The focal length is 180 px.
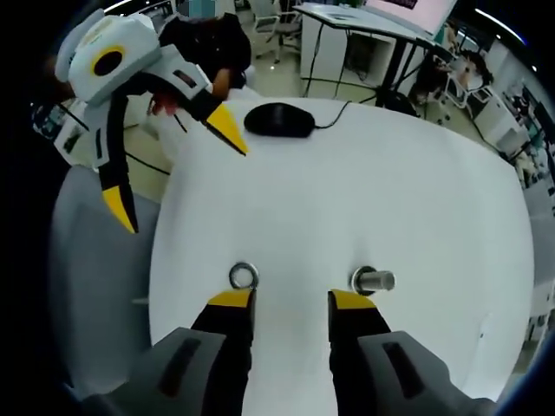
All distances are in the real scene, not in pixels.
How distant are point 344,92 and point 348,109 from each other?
1.497m

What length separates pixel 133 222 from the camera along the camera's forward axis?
12.9 cm

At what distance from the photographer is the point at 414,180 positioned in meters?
0.238

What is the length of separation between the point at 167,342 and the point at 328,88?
1.876m

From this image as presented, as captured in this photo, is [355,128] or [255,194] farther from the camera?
[355,128]

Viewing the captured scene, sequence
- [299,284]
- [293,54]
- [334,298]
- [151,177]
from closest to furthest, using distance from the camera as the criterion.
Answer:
1. [334,298]
2. [299,284]
3. [151,177]
4. [293,54]

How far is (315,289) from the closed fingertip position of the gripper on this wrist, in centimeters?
8.0

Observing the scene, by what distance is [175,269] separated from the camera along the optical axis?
0.205m

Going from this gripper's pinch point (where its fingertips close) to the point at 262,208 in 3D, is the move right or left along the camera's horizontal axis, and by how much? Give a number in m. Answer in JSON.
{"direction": "left", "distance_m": 0.032}

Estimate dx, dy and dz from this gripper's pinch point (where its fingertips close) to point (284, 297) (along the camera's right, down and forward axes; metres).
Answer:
(-0.003, 0.035, 0.066)

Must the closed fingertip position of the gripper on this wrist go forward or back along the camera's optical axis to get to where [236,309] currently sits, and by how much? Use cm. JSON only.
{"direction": "back", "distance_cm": 4.6}

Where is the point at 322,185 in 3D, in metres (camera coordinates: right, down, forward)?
(0.050, -0.034, 0.238)

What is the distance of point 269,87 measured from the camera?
1433 millimetres

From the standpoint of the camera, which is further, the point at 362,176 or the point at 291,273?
the point at 362,176

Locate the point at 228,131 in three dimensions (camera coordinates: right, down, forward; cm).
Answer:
(-4.7, -6.7, 13.8)

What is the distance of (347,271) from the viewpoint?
0.652ft

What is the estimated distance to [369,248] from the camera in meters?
0.207

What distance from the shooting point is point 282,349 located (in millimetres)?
169

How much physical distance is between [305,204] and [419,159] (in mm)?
228

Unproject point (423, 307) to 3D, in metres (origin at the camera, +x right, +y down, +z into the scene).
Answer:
(0.191, 0.131, 0.172)

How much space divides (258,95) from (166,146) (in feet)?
1.553

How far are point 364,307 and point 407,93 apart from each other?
2146 millimetres

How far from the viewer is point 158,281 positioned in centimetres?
19.9

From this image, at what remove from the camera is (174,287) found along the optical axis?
7.74 inches

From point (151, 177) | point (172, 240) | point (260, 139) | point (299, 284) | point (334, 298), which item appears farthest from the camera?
point (151, 177)

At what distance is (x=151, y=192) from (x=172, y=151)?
0.681m

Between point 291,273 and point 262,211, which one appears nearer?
point 291,273
